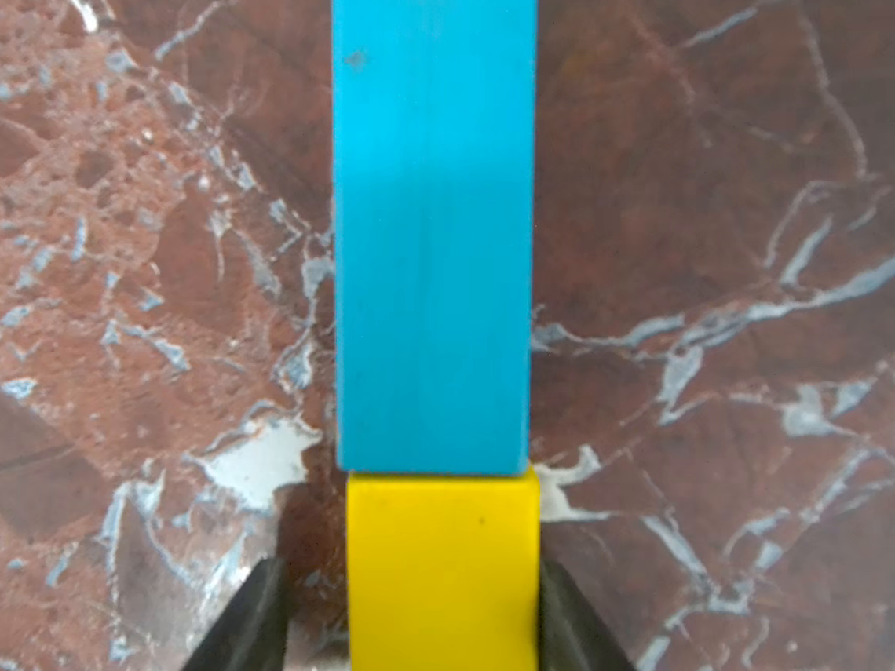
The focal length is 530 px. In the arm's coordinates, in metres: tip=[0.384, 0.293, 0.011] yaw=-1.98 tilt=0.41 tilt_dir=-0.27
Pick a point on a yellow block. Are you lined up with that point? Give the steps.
Yellow block: pixel (443, 536)
Spot straight below the gripper: (407, 580)
Gap right in the image ~ 0.007 m
Gap up in the image ~ 0.014 m
Image right, in the arm's axes = (cos(yaw), sin(yaw)) = (cos(-1.98), sin(-1.98)) = (-0.398, -0.917)
Image up, in the arm's axes = (-sin(yaw), cos(yaw)) = (0.917, -0.398)
Move = gap right * image right + gap up * image up = 0.007 * (-0.398, -0.917) + 0.014 * (0.917, -0.398) = (0.010, -0.012) m
Target = tip + move = (0.384, 0.293) + (0.010, -0.012) = (0.394, 0.281) m
Distance to move = sqrt(0.010**2 + (-0.012)**2) = 0.016 m
Lined up (within 0.02 m)? 0.016 < 0.02, so yes
